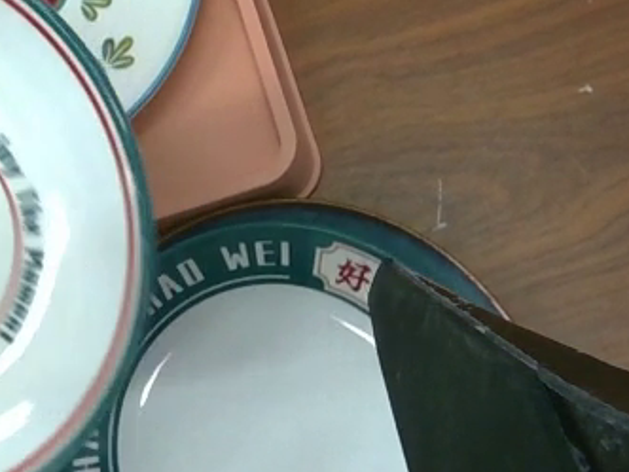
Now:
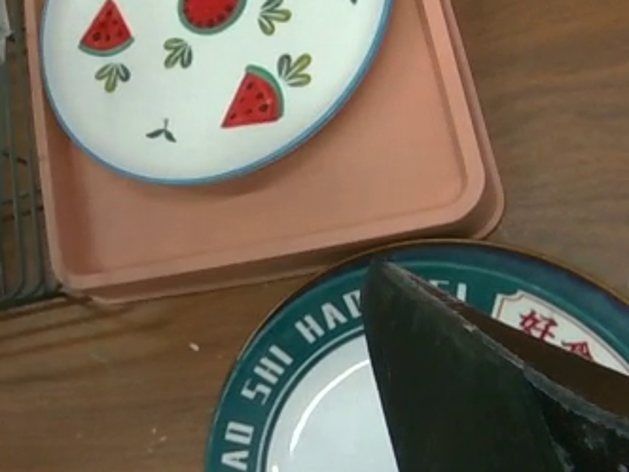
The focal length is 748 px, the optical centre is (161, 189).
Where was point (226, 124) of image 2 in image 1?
hidden
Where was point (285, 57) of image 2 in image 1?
[108, 41]
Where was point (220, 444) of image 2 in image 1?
hidden
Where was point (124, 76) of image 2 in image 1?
out of view
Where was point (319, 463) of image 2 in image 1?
[167, 432]
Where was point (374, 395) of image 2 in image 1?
[214, 358]
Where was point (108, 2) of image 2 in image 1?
out of view
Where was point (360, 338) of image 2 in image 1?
[197, 305]
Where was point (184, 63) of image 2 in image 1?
hidden
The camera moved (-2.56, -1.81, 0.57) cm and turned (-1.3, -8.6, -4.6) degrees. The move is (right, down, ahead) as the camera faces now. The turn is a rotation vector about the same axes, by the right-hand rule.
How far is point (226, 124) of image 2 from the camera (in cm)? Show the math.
Match in image 1: hidden, so can't triangulate
Depth by eye ~ 38.8 cm
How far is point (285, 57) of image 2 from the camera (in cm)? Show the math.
Match in image 1: (108, 41)
Lens distortion: small
With the camera's turn undone = (108, 41) rotated by (1.3, 8.6, 4.6) degrees = (233, 24)
Disparity in x = 233 - 285 = -52 px
Pixels from centre = 233 - 161 = 72 px
Depth = (focal length * move right - pixels from centre * move ahead) / disparity = (748 * (-2.56) - 72 * 0.57) / (-52) = (-1914.88 - 41.04) / (-52) = -1955.92 / (-52) = 37.6 cm
